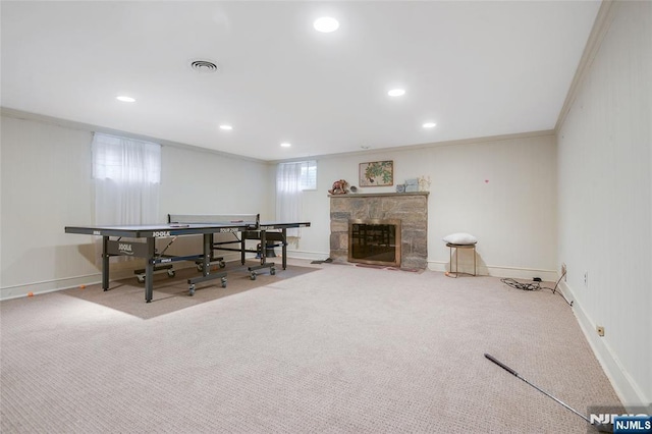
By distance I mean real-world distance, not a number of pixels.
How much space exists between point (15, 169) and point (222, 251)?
326 centimetres

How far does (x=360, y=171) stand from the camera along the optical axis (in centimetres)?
611

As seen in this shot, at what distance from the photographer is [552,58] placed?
2.36m

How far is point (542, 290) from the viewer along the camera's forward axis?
3.85 meters

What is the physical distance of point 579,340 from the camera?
7.57 ft

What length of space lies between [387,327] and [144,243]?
277 centimetres

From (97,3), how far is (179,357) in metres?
2.25

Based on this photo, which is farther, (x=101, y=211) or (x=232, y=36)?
(x=101, y=211)

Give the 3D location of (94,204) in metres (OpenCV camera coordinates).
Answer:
(-3.28, -0.18, 4.23)

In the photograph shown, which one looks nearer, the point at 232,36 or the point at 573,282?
the point at 232,36

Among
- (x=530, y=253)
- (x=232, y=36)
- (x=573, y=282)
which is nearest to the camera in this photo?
(x=232, y=36)

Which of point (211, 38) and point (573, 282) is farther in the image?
point (573, 282)

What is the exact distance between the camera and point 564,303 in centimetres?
328

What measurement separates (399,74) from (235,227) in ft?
9.32

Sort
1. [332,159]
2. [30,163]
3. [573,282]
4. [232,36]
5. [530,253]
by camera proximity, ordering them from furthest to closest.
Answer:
[332,159] → [530,253] → [30,163] → [573,282] → [232,36]

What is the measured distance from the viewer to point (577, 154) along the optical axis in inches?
111

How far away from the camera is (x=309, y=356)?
2068 millimetres

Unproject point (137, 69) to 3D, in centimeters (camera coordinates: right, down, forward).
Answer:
(-160, -125, 254)

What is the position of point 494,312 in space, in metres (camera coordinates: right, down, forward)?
(1.70, 0.96, 3.01)

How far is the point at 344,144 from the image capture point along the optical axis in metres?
5.40

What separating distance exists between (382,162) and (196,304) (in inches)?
163

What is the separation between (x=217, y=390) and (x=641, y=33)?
2.72 m

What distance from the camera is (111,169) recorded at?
173 inches
